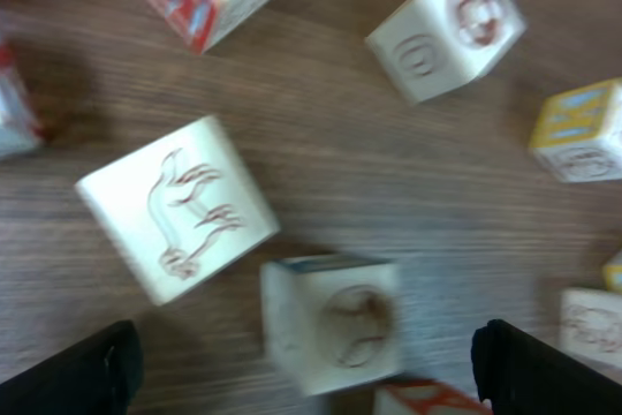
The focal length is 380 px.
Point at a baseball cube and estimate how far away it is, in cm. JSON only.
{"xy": [617, 327], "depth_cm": 15.8}
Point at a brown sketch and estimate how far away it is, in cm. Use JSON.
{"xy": [175, 195], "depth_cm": 8.2}
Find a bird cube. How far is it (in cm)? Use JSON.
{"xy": [594, 144], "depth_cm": 15.1}
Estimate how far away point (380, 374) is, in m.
0.101
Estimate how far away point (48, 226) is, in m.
0.098
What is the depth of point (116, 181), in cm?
7.8
